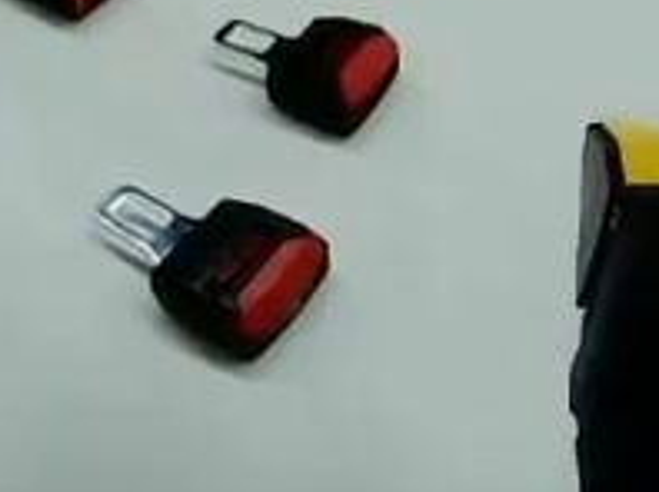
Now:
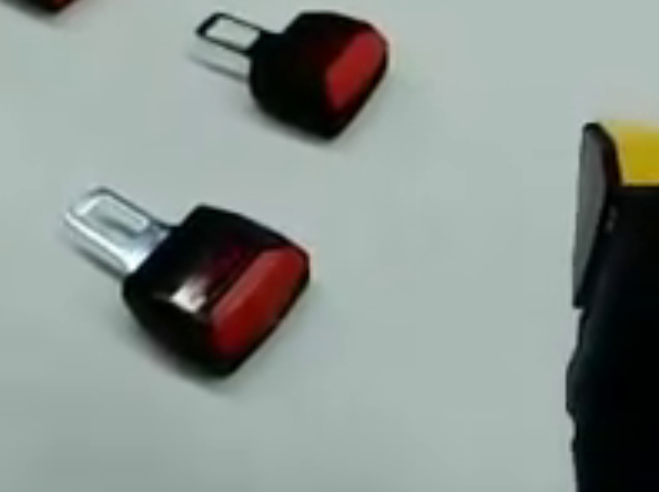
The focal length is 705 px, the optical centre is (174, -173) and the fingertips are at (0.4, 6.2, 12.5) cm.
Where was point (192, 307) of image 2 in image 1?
[219, 294]
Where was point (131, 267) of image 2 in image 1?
[157, 259]
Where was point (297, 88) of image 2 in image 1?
[313, 89]
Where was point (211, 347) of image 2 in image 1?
[237, 332]
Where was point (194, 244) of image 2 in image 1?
[218, 235]
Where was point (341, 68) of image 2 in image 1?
[353, 69]
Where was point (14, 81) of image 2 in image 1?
[37, 87]
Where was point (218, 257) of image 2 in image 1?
[241, 247]
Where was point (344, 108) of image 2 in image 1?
[357, 108]
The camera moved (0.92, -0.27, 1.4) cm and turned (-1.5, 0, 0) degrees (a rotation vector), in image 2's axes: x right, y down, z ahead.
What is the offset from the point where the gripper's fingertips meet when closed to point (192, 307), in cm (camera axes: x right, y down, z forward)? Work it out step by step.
Same point in image 1: (219, 294)
Lens distortion: too large to triangulate
Estimated depth ≈ 18.2 cm
Right of the camera ≈ 0.6 cm
Down from the camera ≈ 15.0 cm
Offset = (right, down, depth) − fingertips = (0.6, 15.0, 18.2) − (0.4, 6.2, 12.5) = (0.2, 8.8, 5.7) cm
Would the fingertips close on that exact spot? no
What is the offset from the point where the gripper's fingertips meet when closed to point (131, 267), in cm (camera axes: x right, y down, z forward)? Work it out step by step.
Same point in image 1: (157, 259)
Lens distortion: large, but it has little effect on this depth
Without the rotation = (157, 259) rotated by (1.5, 0, 0) degrees = (157, 234)
Disparity in y = 234 − 267 = -33 px
Pixels from centre = 234 − (-173) = 407 px
Depth = (focal length × move down − pixels from centre × move ahead) ÷ disparity = (705 × (-0.27) − 407 × 1.4) ÷ (-33) = (-190.35 − 569.8) ÷ (-33) = -760.15 ÷ (-33) = 23.0 cm
Right of the camera ≈ -1.7 cm
Down from the camera ≈ 16.8 cm
Offset = (right, down, depth) − fingertips = (-1.7, 16.8, 23.0) − (0.4, 6.2, 12.5) = (-2.1, 10.6, 10.5) cm
Would the fingertips close on that exact spot? no
